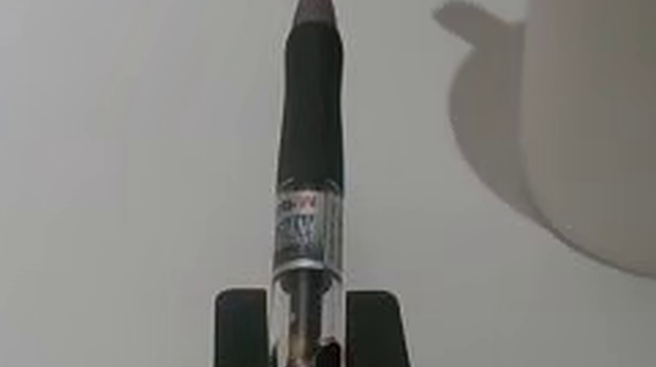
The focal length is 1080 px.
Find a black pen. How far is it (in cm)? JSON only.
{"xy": [308, 164], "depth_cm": 18.9}
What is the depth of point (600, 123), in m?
0.212
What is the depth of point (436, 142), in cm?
26.8
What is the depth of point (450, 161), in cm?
26.3
